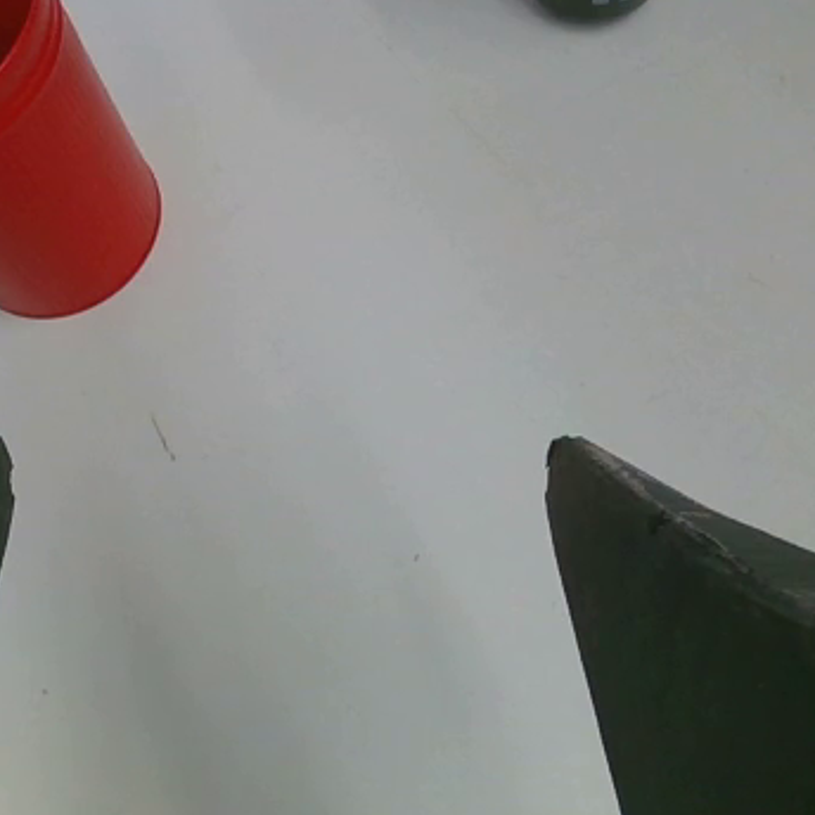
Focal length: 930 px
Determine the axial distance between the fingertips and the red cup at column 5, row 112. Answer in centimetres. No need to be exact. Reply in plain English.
Counting only the direction the gripper points, the red cup at column 5, row 112 is ahead of the jaw tips by 19 centimetres.
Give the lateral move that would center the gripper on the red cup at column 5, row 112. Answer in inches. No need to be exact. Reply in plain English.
Relative to the jaws, the side-to-side position of the red cup at column 5, row 112 is 4 inches left.
